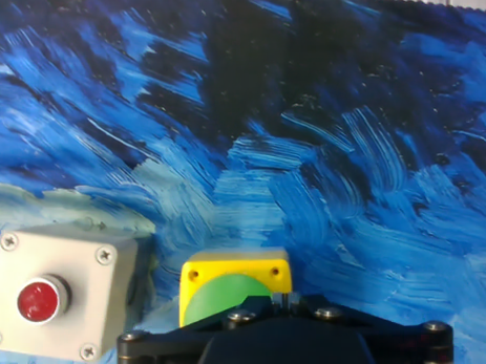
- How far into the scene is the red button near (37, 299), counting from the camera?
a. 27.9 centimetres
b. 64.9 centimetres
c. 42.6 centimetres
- a
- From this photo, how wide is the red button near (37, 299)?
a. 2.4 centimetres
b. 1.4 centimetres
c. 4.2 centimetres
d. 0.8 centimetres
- a
